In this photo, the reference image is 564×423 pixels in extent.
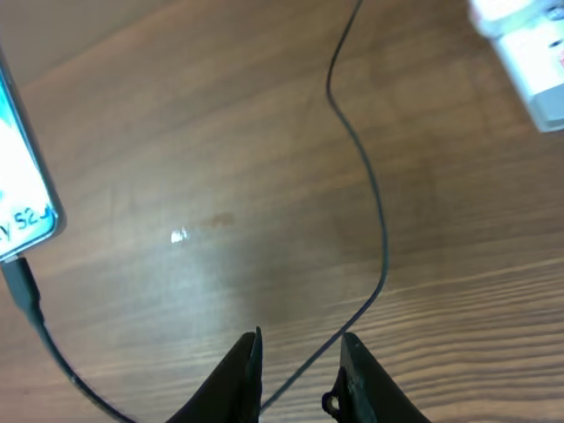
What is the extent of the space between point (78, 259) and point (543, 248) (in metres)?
0.563

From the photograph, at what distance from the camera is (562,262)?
30.8cm

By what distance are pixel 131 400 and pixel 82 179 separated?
326mm

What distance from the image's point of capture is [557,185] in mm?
323

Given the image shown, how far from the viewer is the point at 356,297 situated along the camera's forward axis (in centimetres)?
37.3

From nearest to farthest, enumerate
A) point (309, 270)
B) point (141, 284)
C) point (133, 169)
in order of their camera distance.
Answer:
1. point (309, 270)
2. point (141, 284)
3. point (133, 169)

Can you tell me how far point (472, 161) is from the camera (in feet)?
1.177

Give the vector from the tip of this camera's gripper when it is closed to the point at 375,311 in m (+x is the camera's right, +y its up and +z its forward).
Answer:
(0.086, -0.062, 0.267)

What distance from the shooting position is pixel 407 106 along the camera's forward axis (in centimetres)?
40.1

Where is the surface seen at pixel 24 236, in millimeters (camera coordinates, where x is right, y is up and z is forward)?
(-121, -12, 184)

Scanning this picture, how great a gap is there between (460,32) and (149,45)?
0.453 meters

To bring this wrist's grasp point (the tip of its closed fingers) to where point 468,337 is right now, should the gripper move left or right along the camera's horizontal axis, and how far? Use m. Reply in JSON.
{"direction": "right", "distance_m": 0.159}

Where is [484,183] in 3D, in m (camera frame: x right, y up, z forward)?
(0.191, 0.026, 0.349)

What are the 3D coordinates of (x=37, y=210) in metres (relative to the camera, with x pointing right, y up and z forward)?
(-0.115, 0.000, 0.183)

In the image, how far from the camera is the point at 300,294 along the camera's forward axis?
0.398 m

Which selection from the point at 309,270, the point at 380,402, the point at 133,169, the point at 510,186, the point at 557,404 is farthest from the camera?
the point at 133,169

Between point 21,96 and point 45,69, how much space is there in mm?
71

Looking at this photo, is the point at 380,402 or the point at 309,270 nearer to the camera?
the point at 380,402

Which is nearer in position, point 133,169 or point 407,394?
point 407,394

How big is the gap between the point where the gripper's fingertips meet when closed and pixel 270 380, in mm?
324

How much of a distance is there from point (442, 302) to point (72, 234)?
506 mm

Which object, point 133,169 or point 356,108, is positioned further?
point 133,169

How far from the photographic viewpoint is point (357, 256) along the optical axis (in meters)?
0.383

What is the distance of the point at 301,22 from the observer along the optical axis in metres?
0.490

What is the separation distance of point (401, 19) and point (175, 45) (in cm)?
33.4

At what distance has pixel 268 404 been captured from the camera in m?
0.382

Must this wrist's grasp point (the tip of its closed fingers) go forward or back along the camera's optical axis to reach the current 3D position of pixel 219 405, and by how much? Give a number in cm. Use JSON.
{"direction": "back", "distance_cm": 3.5}
